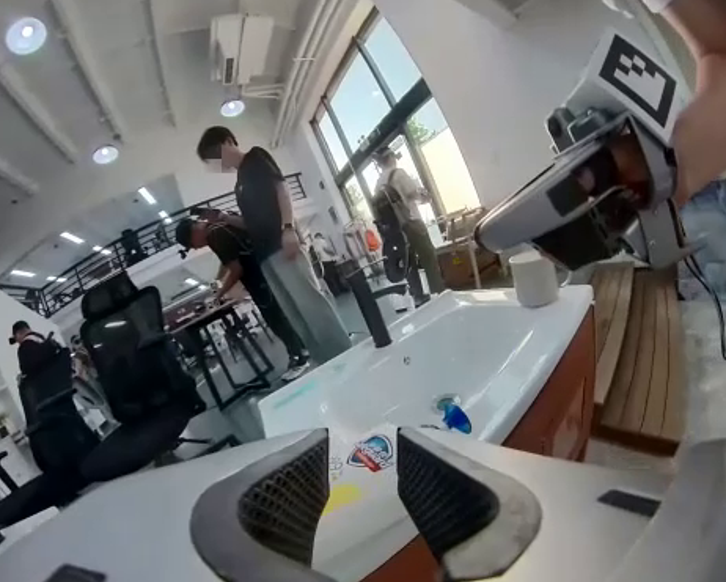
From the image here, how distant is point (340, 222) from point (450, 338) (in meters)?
5.718

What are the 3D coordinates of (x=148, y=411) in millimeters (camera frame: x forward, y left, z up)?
(891, 1132, -604)

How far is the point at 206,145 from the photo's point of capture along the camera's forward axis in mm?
1197

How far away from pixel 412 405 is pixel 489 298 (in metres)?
0.323

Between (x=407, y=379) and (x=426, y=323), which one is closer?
(x=407, y=379)

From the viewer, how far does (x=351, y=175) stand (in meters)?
5.330

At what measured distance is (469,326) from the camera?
51.6cm

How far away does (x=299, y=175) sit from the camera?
20.699 ft

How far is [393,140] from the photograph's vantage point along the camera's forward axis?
3876 mm

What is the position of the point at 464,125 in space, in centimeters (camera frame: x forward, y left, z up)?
(246.6, -120.7, 202.4)

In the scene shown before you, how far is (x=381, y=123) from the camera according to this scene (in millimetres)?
3794

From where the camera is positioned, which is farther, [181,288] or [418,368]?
[181,288]

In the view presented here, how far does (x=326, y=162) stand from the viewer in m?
5.668

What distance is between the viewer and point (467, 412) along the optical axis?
237 mm

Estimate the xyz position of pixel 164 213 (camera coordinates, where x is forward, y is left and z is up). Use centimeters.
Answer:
(484.1, 494.8, 205.8)

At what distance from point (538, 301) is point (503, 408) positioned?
28.0 cm

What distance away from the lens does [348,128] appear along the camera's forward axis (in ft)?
15.364

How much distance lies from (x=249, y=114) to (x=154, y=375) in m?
7.151

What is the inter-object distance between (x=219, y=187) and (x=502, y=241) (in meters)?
6.881

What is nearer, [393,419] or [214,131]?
[393,419]

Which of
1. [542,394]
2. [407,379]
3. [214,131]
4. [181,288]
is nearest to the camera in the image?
[542,394]

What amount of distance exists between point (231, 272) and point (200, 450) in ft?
3.940

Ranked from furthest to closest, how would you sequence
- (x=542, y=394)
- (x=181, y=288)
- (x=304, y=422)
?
(x=181, y=288) > (x=304, y=422) > (x=542, y=394)
